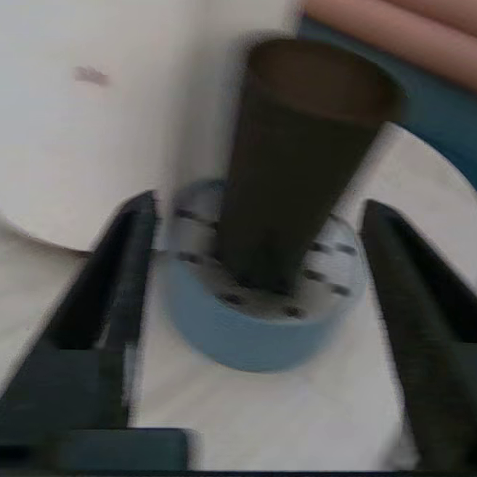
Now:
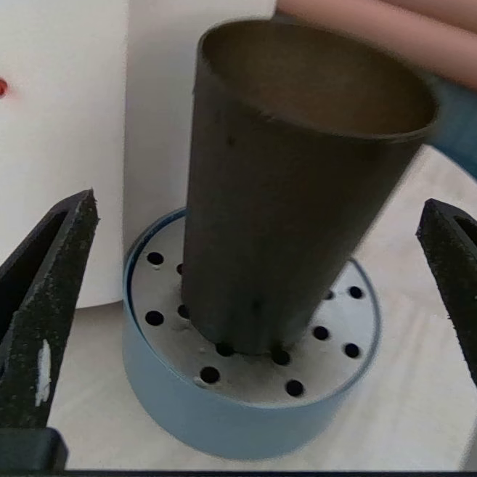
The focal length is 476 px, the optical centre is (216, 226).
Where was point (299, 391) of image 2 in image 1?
[300, 315]
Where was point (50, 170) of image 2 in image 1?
[121, 140]
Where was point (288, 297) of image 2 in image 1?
[294, 239]
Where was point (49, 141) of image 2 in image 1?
[124, 118]
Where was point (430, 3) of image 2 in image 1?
[438, 8]
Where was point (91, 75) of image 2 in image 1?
[160, 70]
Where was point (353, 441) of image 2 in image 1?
[339, 365]
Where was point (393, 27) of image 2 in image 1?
[402, 28]
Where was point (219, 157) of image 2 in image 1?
[252, 133]
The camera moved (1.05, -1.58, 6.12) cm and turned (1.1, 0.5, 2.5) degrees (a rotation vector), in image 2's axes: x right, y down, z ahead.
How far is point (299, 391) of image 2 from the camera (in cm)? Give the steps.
Match in image 1: (300, 315)
Lens distortion: small
With the camera's turn undone = (300, 315) rotated by (-1.1, -0.5, -2.5) degrees = (300, 321)
Shift in y = 321 - 391 = -70 px
Pixels from centre = 321 - 226 = 95 px
Depth = (focal length * move down - pixels from centre * move ahead) / shift = (476 * (-1.58) - 95 * 6.12) / (-70) = (-752.08 - 581.4) / (-70) = -1333.48 / (-70) = 19.0 cm
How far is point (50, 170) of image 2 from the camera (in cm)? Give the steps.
Match in image 1: (121, 140)
Lens distortion: small
With the camera's turn undone = (121, 140) rotated by (-1.1, -0.5, -2.5) degrees = (114, 154)
Shift in x = 114 - 50 = 64 px
Pixels from centre = 114 - 216 = -102 px
Depth = (focal length * move right - pixels from centre * move ahead) / shift = (476 * 1.05 - (-102) * 6.12) / 64 = (499.8 - (-624.24)) / 64 = 1124.04 / 64 = 17.6 cm
